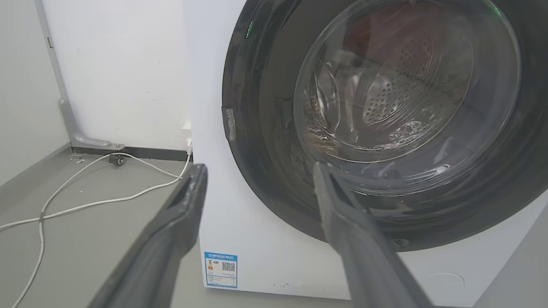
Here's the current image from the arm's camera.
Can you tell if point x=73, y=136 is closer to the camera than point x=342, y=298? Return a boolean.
False
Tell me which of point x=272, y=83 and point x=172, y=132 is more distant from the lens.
Point x=172, y=132
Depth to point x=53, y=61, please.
96 cm
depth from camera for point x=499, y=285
70 cm
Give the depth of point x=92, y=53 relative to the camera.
96 cm
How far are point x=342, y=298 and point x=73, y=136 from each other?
118 cm
